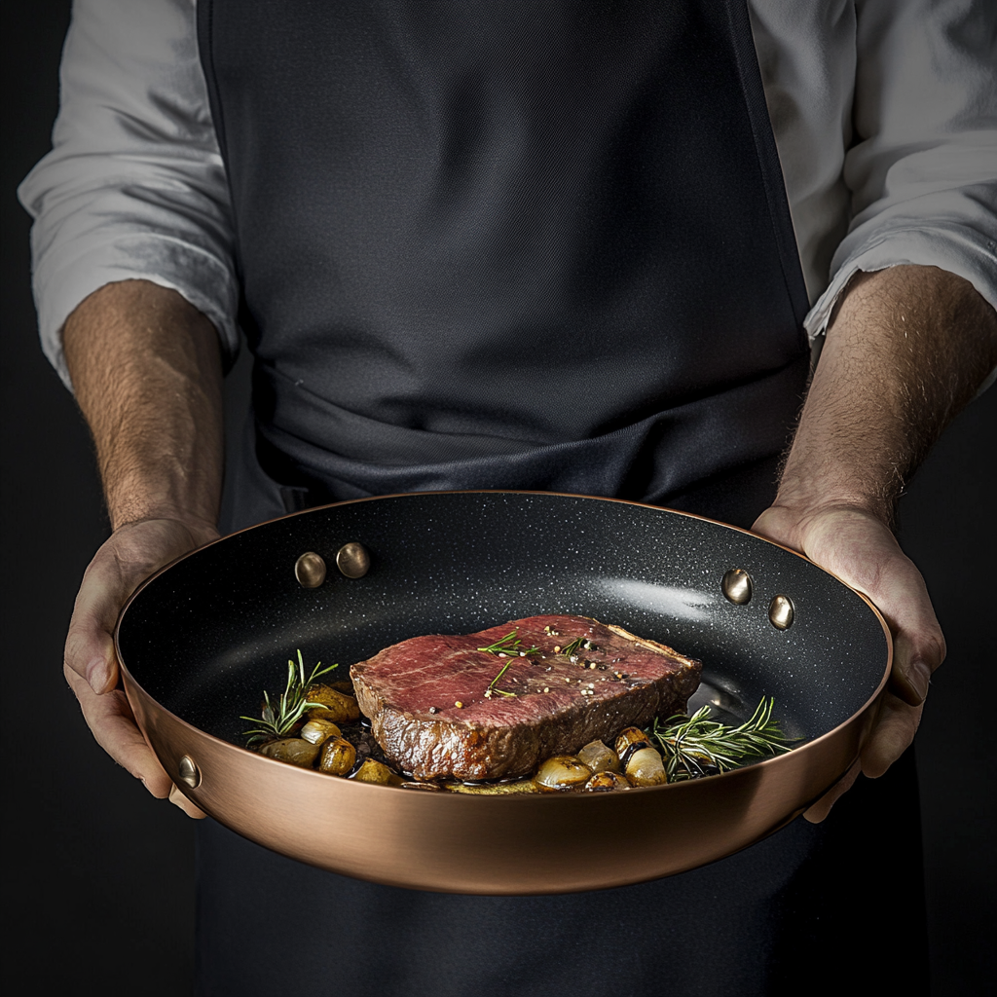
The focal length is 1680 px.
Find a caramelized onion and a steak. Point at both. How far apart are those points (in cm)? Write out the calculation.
Caramelized onion: at (562, 774), depth ≈ 70.9 cm
Steak: at (514, 693), depth ≈ 74.6 cm
Gap in the image plane ≈ 3.6 cm
Depth gap = 74.6 - 70.9 = 3.7 cm
Total distance = √(gap in the image plane² + depth gap²) = √(3.6² + 3.7²) = 5.2 cm
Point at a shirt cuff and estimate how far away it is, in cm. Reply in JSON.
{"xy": [135, 266], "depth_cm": 87.6}
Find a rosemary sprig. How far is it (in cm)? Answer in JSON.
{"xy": [717, 741], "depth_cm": 71.0}
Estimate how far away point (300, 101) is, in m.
0.829
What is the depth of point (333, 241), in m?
0.838
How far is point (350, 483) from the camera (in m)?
0.857
